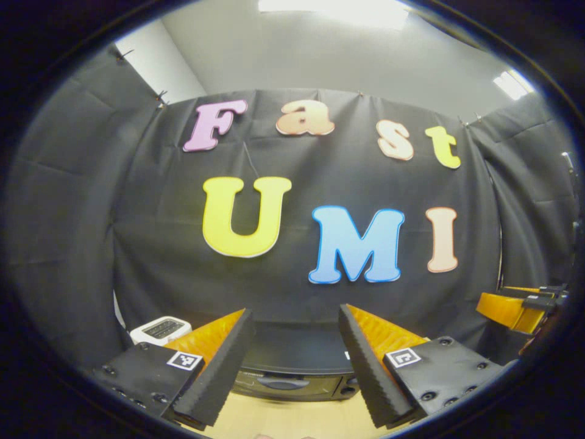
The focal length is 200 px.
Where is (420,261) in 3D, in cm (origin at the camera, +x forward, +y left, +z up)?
(68.1, -54.5, -19.9)

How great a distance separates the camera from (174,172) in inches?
31.15

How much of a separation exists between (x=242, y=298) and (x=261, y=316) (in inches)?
4.48

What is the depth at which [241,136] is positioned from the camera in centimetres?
84.5

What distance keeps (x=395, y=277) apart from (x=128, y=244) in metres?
1.203

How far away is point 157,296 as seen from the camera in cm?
68.2

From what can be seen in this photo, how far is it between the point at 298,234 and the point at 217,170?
479 millimetres

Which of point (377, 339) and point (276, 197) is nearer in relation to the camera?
point (377, 339)

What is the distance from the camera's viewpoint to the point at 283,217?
2.440ft

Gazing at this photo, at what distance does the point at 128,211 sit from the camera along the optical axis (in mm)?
708

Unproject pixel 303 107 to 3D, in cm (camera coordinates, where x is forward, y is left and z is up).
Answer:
(85.3, -5.5, 66.1)

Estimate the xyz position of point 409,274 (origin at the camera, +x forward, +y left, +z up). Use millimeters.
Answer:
(673, -487, -257)

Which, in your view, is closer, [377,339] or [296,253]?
[377,339]

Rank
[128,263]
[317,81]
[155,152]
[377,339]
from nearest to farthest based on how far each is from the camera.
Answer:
[377,339] → [128,263] → [155,152] → [317,81]

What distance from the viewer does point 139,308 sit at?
0.650 metres

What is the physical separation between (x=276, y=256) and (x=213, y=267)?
26.1cm

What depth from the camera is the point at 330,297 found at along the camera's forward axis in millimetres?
679

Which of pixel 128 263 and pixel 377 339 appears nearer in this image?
pixel 377 339

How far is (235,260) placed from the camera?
0.715 metres

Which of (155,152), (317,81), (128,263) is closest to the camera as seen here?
(128,263)

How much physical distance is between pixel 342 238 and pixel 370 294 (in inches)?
11.04

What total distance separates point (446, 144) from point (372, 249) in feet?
2.708

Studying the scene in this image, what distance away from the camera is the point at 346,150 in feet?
2.568
